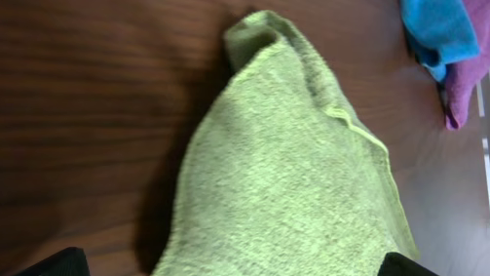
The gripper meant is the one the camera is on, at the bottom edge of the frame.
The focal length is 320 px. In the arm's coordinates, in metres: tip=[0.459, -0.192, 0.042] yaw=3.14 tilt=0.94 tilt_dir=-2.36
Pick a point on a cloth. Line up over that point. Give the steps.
Cloth: at (436, 20)
Where the gripper would land: (165, 253)
Error right in the image: about 0.342 m
Error up in the image: about 0.231 m
Image right, in the arm's axes = (cos(yaw), sin(yaw)) = (cos(3.14), sin(3.14)) = (-1.000, 0.002)
Image up, in the arm's axes = (-sin(yaw), cos(yaw)) = (-0.002, -1.000)
Move = error right * image right + error up * image up = 0.342 * (-1.000, 0.002) + 0.231 * (-0.002, -1.000) = (-0.342, -0.230) m
Target = tip + move = (0.459, -0.192) + (-0.342, -0.230) = (0.117, -0.422) m
Distance to move = sqrt((-0.342)^2 + (-0.230)^2) = 0.412 m
Lined up before the move (within 0.02 m)? 0.412 >= 0.02, so no
